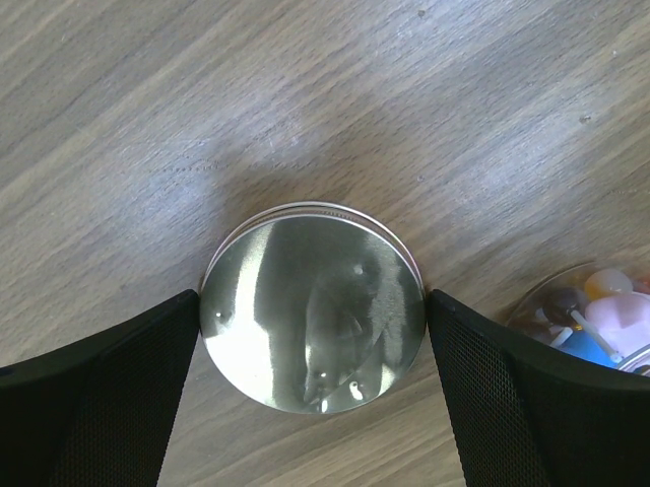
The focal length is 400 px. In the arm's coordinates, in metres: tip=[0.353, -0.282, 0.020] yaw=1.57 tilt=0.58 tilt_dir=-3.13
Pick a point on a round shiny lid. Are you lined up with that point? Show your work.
Round shiny lid: at (313, 306)
Going straight down, the gripper lands at: (310, 298)
Error right in the image ≈ 0.001 m
Error up in the image ≈ 0.001 m
Image right, in the arm's axes = (cos(yaw), sin(yaw)) = (cos(1.57), sin(1.57)) = (0.001, 1.000)
Image up, in the arm's axes = (-sin(yaw), cos(yaw)) = (-1.000, 0.001)
Move = error right × image right + error up × image up = 0.001 × (0.001, 1.000) + 0.001 × (-1.000, 0.001) = (-0.001, 0.001) m
New position = tip + move = (0.353, -0.282) + (-0.001, 0.001) = (0.352, -0.281) m
Length of the move = √((-0.001)² + 0.001²) = 0.001 m
Lined up (within 0.02 m)? 0.001 < 0.02, so yes
